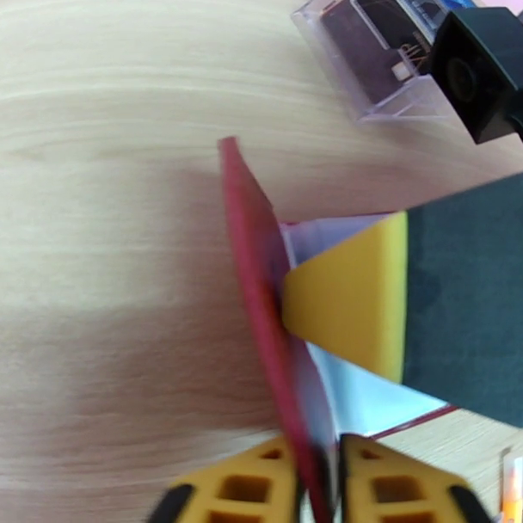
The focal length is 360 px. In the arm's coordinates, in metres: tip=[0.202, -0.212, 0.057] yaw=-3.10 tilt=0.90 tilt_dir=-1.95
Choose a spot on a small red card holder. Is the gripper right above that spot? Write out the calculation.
Small red card holder: at (314, 444)
Where the gripper would land: (260, 424)
Offset right in the image: about -0.010 m, after correcting for the viewing angle (in raw pixels, the point is right of the landing spot)
Offset up in the image: about 0.003 m
Image right, in the arm's axes = (cos(yaw), sin(yaw)) = (cos(-3.10), sin(-3.10)) = (-0.999, -0.042)
Image up, in the arm's axes = (-sin(yaw), cos(yaw)) = (0.042, -0.999)
Move = offset right * image right + offset up * image up = -0.010 * (-0.999, -0.042) + 0.003 * (0.042, -0.999) = (0.010, -0.003) m
Goal = tip + move = (0.202, -0.212) + (0.010, -0.003) = (0.212, -0.215) m
Distance to move = sqrt(0.010^2 + (-0.003)^2) = 0.010 m
Lined up (within 0.02 m)? 0.010 < 0.02, so yes
